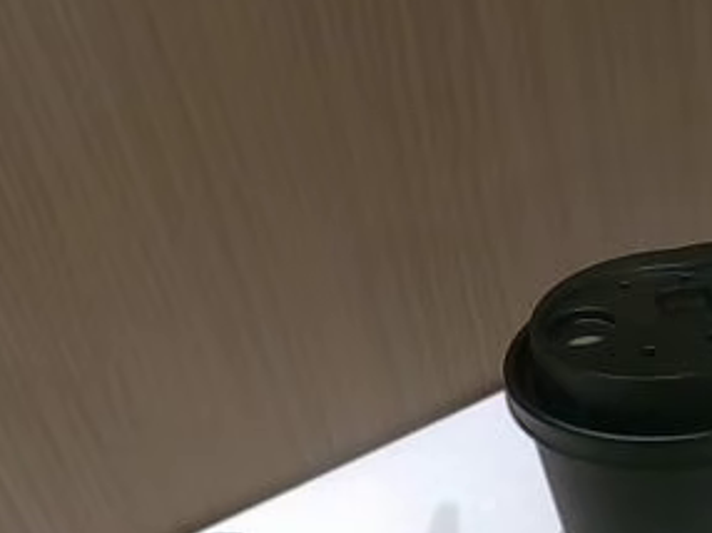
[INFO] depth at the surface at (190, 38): 13 in
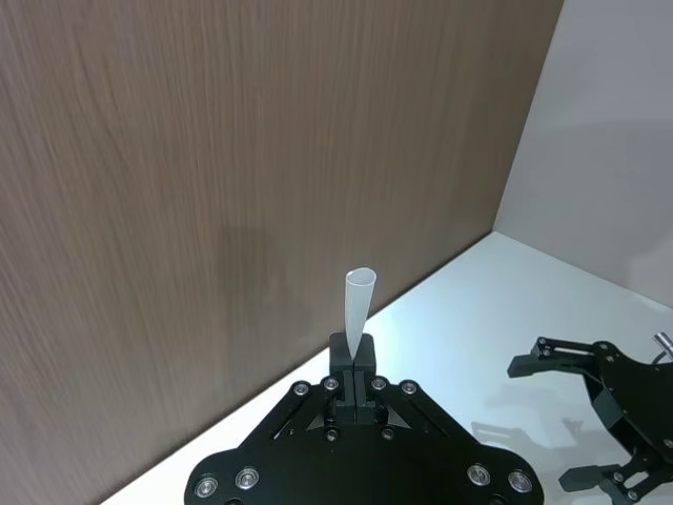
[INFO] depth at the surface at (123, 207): 10 in
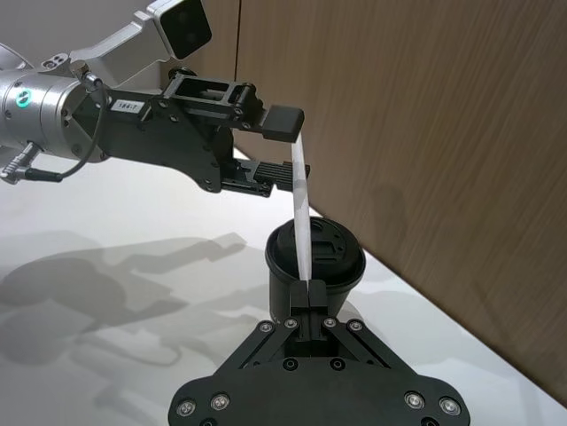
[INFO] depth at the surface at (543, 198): 11 in
